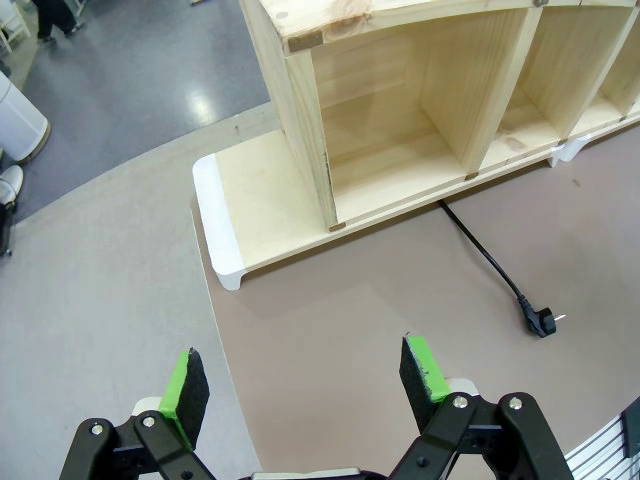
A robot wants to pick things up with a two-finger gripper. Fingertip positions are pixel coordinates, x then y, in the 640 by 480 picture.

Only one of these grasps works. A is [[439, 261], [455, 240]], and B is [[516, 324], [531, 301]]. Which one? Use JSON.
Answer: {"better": "B", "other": "misses"}

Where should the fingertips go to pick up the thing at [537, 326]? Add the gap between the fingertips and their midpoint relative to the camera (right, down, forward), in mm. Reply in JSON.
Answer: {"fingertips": [[510, 317], [533, 301]], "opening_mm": 43, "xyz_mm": [267, 85, 423]}

